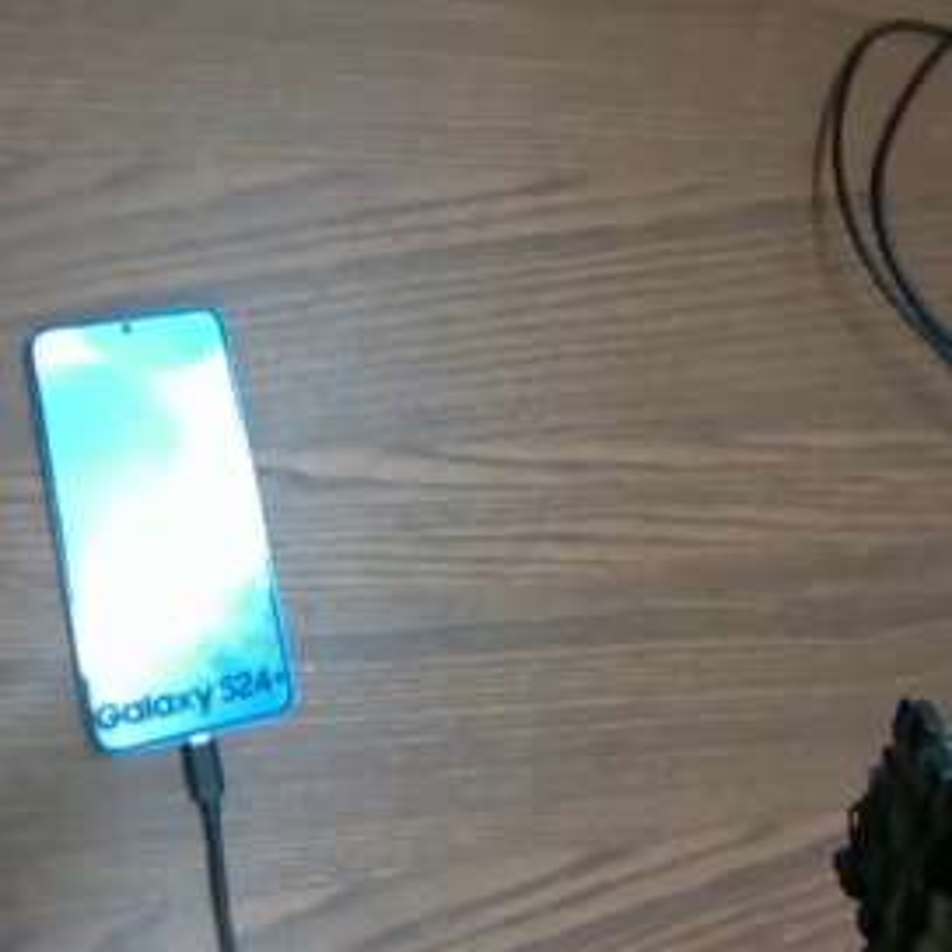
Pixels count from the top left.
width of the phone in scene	7.6 cm
